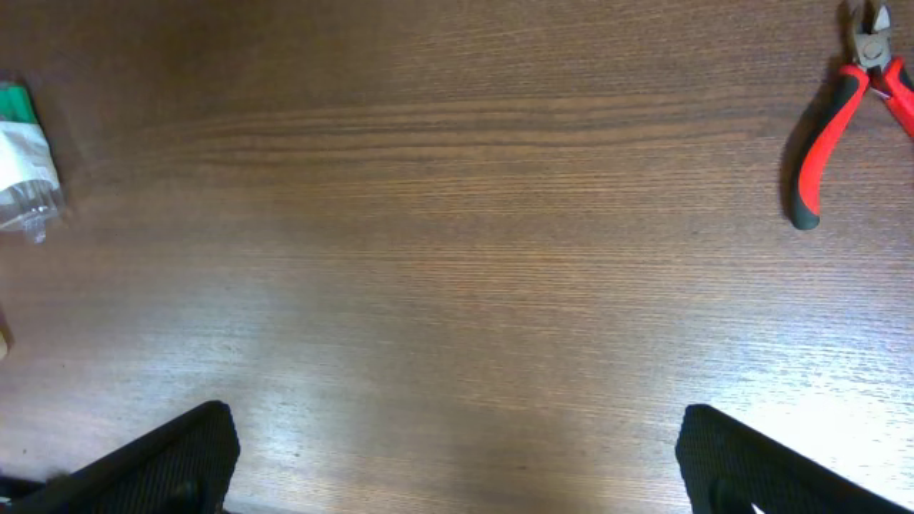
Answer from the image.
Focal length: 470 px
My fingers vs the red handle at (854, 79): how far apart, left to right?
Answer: That's 0.200 meters right.
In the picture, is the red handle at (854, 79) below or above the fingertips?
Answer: The red handle at (854, 79) appears above the fingertips in the picture.
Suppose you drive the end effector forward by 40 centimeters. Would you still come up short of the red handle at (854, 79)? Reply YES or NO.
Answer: NO
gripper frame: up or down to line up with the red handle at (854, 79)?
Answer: It's up.
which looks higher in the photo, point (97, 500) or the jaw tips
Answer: The jaw tips are higher in the photo.
